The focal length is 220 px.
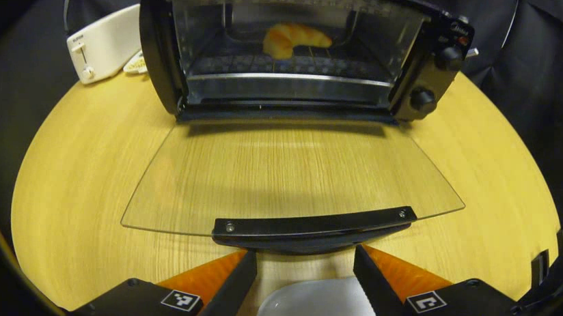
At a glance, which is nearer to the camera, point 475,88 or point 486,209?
point 486,209

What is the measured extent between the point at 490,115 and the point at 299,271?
0.498 metres

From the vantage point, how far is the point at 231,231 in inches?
5.37

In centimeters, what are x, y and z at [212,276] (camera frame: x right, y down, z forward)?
(-4.2, 7.5, 10.2)

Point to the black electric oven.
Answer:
(299,50)

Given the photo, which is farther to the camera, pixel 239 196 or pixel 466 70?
pixel 466 70

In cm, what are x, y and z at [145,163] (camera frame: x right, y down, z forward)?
(-15.0, 0.6, 20.7)

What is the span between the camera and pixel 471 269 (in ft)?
0.430

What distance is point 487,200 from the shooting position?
0.180 metres

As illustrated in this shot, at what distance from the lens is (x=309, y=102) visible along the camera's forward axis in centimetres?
22.4

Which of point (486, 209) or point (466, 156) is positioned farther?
point (466, 156)

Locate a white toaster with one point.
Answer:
(105,42)

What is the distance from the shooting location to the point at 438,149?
0.749 feet

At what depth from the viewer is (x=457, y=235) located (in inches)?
6.20

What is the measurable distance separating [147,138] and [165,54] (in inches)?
4.70

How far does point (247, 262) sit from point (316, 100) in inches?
7.40

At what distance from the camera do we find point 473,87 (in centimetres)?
36.9

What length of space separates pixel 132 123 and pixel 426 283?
0.349 meters

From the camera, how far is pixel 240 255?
0.441 feet
